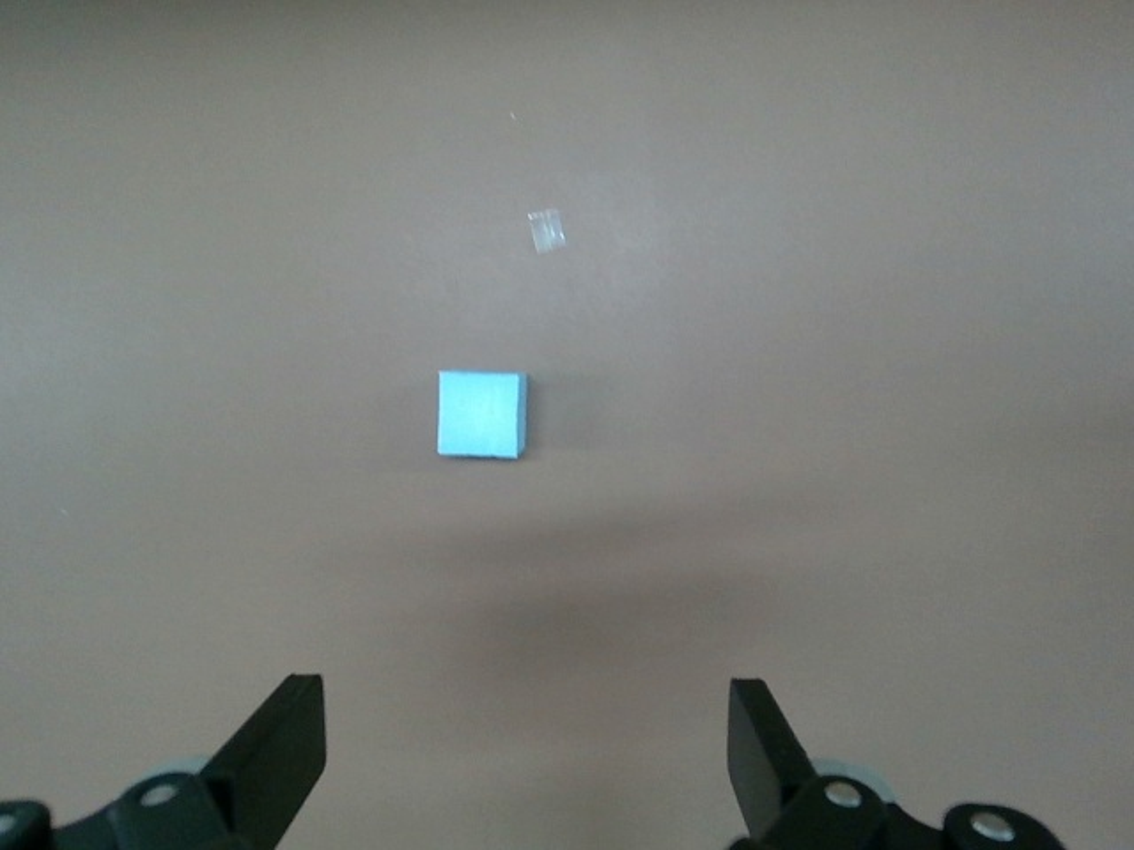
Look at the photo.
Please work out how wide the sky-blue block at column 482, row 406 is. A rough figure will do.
about 6 centimeters
